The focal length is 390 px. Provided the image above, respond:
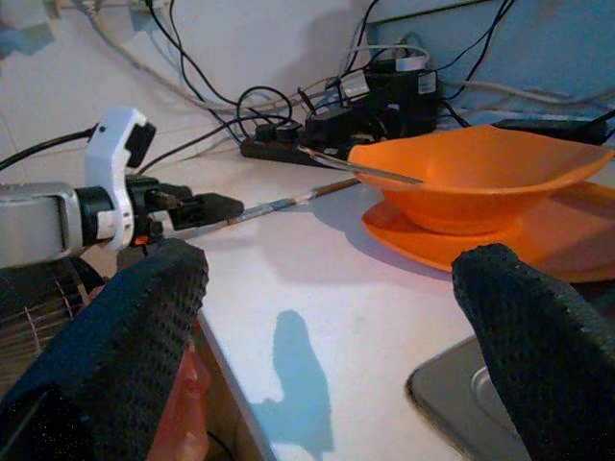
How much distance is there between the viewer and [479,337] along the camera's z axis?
0.301 ft

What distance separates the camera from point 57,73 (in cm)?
59.2

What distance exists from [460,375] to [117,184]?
0.277 m

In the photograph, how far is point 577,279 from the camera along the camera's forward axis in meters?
0.231

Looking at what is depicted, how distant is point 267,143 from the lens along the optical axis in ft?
2.119

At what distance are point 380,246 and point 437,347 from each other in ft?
0.409

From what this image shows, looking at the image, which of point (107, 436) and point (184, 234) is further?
point (184, 234)

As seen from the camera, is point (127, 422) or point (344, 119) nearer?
point (127, 422)

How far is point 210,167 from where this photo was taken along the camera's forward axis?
657 millimetres

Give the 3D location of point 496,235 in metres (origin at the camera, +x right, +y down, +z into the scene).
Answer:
(0.152, 0.006, 0.308)

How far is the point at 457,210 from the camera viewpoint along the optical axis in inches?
10.94

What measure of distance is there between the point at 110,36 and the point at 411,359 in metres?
0.655

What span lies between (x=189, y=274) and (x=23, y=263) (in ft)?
0.778

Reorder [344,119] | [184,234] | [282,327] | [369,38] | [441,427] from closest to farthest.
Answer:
[441,427] → [282,327] → [184,234] → [344,119] → [369,38]

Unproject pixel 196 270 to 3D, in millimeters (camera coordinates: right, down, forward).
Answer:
(-27, 11, 95)

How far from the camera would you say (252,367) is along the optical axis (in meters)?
0.221

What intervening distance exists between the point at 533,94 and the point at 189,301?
0.610 metres

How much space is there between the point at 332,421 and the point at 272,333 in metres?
0.076

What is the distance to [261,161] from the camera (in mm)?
649

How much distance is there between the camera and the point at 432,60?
686 millimetres

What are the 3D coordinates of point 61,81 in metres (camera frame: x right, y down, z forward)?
(-0.381, -0.229, 0.598)

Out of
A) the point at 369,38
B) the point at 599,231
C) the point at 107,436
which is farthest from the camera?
the point at 369,38

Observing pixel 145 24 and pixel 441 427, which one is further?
pixel 145 24
